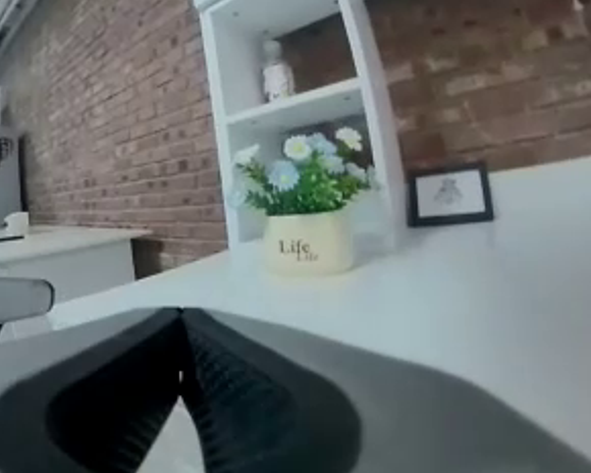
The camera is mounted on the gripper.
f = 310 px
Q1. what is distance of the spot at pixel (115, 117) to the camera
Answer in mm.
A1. 1100 mm.

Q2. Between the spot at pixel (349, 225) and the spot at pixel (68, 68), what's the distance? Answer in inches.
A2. 68.9 in.

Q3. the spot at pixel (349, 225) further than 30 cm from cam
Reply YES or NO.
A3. YES.

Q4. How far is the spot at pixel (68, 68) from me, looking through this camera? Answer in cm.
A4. 119.9 cm.

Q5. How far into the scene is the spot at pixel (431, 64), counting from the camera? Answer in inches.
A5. 25.4 in.

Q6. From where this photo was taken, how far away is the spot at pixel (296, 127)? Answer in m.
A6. 0.733 m.

